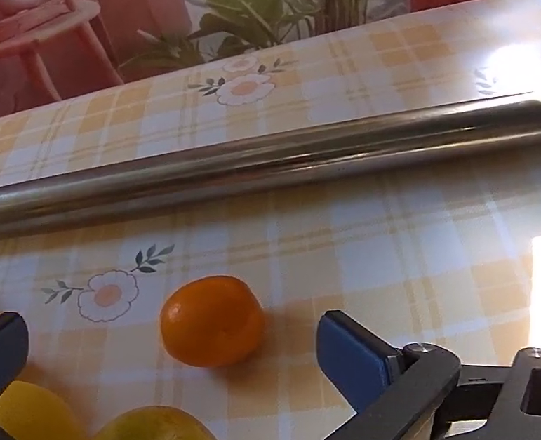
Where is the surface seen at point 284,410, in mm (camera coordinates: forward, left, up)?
(188, -7, -71)

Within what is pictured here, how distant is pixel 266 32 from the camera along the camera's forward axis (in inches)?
25.02

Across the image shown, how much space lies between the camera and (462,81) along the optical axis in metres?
0.295

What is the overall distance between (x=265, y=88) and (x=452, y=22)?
0.151 m

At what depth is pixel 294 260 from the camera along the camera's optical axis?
0.234 m

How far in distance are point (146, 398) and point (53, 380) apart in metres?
0.047

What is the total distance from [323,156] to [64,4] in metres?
0.517

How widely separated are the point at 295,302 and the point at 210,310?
0.142 ft

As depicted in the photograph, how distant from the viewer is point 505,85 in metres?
0.286

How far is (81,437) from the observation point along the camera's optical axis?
0.537ft

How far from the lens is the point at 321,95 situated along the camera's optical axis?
0.314 m

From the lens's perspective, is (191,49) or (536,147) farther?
(191,49)

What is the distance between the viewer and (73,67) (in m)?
0.669

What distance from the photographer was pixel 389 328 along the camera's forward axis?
0.202 meters

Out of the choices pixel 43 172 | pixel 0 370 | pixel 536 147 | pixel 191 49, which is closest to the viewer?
pixel 0 370

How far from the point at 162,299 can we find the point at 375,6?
19.57 inches

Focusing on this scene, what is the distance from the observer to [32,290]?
0.819 feet

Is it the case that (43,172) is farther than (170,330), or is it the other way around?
(43,172)

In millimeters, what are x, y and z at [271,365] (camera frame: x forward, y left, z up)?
(202, -2, -57)

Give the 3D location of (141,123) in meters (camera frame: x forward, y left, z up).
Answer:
(0.333, 0.084, 0.064)

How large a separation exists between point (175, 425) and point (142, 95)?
0.881 ft

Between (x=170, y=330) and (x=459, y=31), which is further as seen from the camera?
(x=459, y=31)

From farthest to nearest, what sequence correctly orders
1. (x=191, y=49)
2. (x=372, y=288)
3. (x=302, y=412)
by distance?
(x=191, y=49) → (x=372, y=288) → (x=302, y=412)
